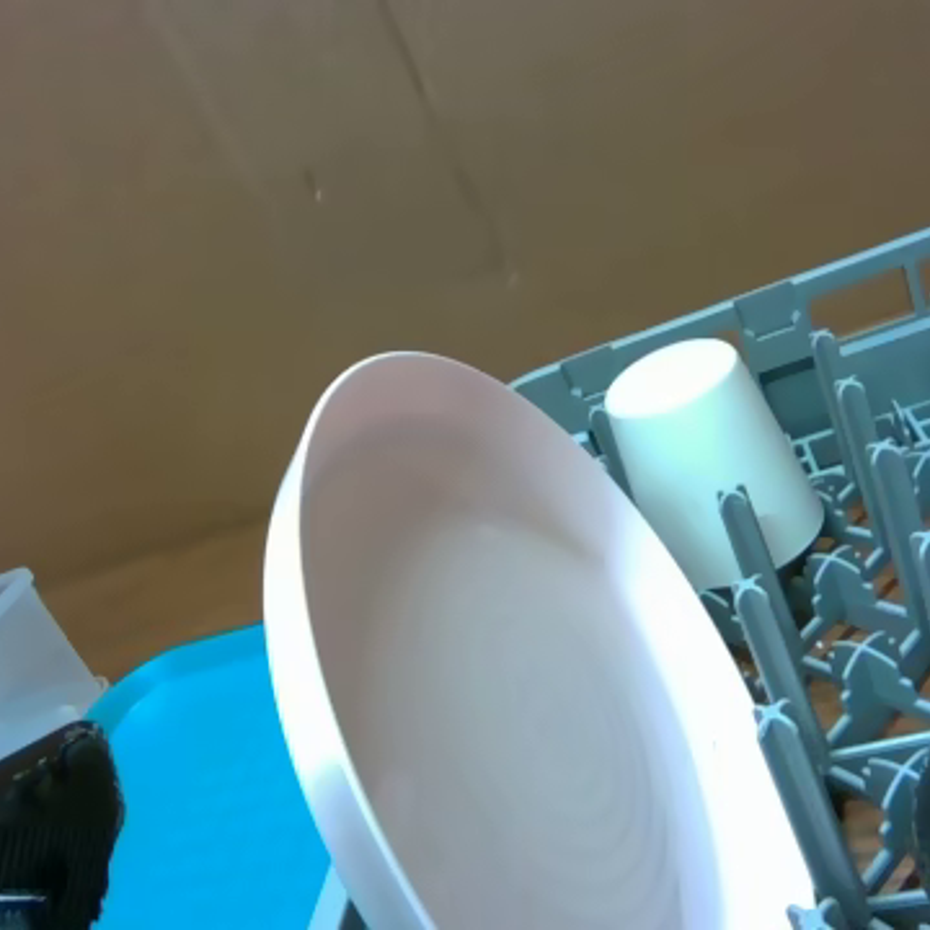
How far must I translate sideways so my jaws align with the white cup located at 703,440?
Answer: Right 7.0 cm.
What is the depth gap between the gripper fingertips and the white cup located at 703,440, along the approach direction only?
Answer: Approximately 22.1 cm.
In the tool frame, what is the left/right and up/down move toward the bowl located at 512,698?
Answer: Left 0.1 cm, down 6.8 cm.
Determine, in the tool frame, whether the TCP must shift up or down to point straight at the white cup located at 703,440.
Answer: Down.
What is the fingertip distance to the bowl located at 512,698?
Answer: Approximately 11.5 cm.
